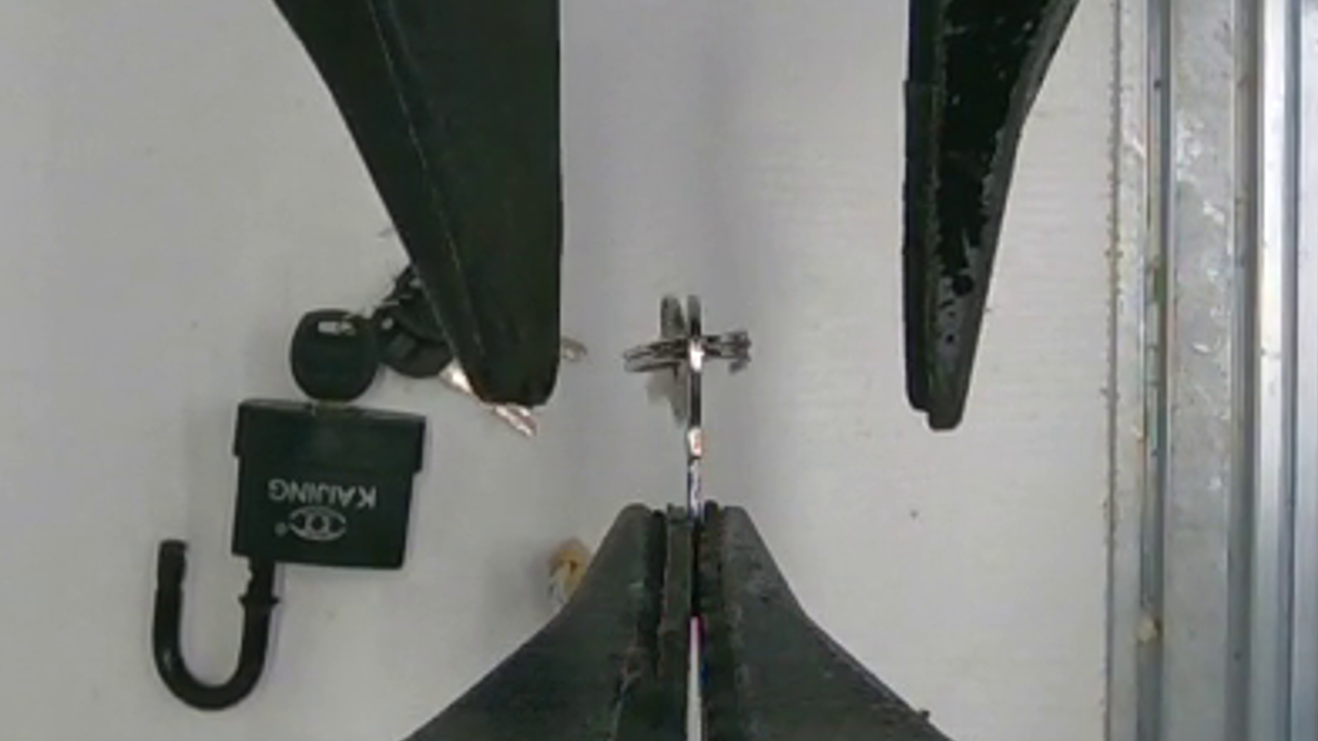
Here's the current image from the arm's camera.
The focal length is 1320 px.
To tow the metal rail at 1266,229 over to the black padlock at 326,481, which way should the robot drag it, right or left?
A. left
B. right
Answer:
A
Reading the image line by line, starting at the top like a page of text, which of the black padlock at 326,481 or the metal rail at 1266,229 comes earlier?
A. the metal rail
B. the black padlock
Answer:
A
Exchanging the black padlock at 326,481 with the metal rail at 1266,229, does the black padlock at 326,481 travel toward the image's left or right side?
A. right
B. left
Answer:
A
